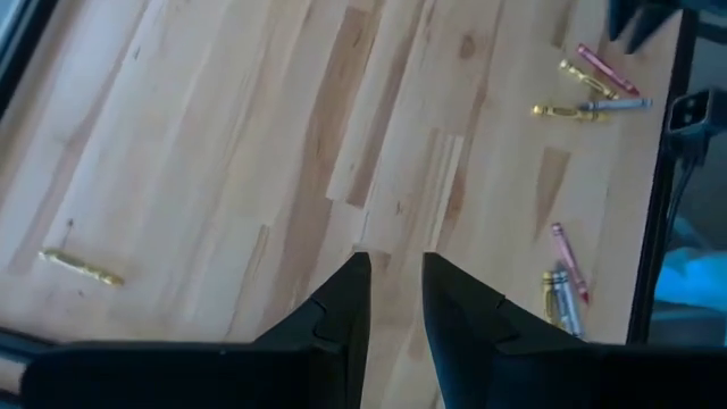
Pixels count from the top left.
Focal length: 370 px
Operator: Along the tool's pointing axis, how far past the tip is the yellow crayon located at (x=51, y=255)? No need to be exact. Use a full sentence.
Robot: Projected onto the approach axis, the distance from the fingertips to the yellow crayon located at (x=51, y=255) comes to 239 millimetres.
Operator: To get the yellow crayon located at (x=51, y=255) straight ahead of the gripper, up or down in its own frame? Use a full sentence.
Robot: To aim directly at the yellow crayon located at (x=51, y=255), the end effector must shift, in its own frame, down.
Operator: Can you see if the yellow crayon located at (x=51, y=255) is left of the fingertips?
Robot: yes
